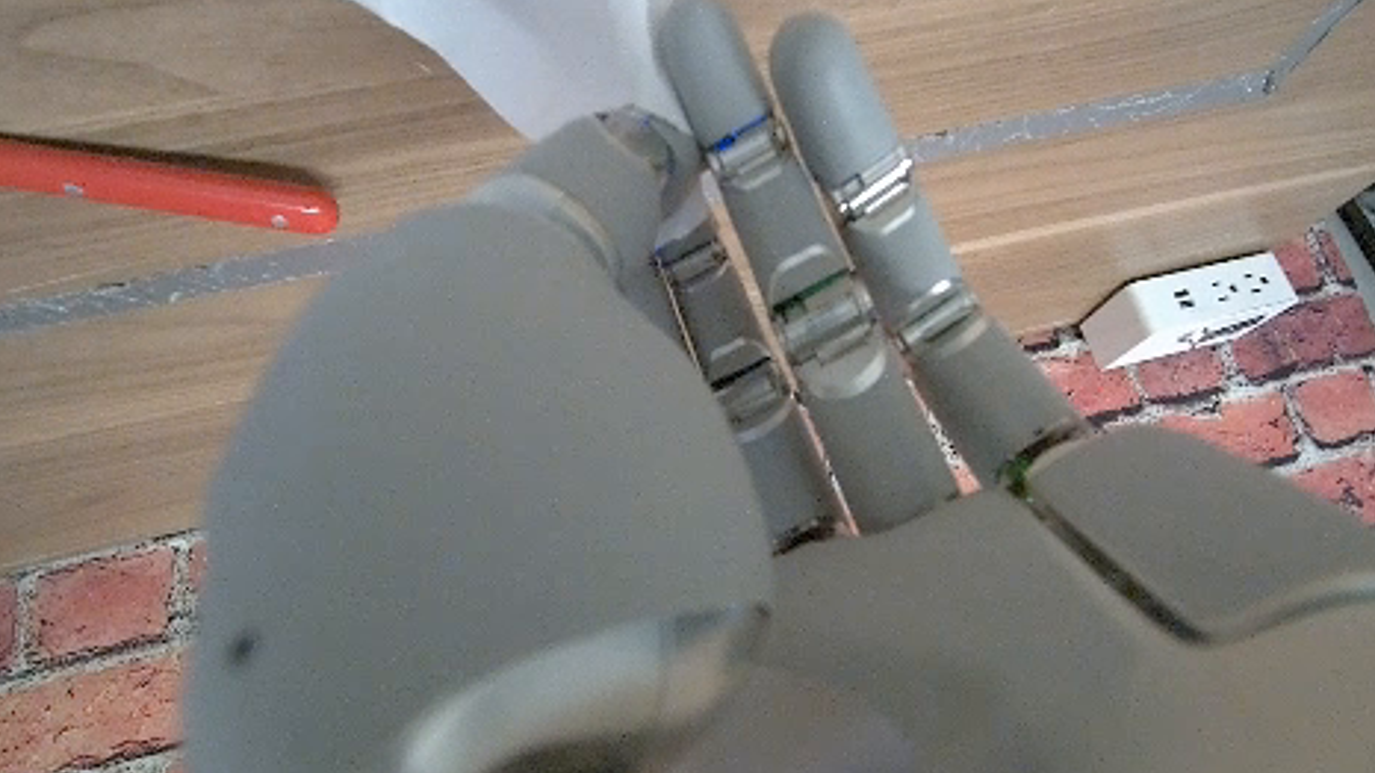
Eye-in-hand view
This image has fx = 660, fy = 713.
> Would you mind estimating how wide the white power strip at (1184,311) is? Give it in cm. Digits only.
5.9
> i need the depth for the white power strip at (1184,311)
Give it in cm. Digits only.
53.2
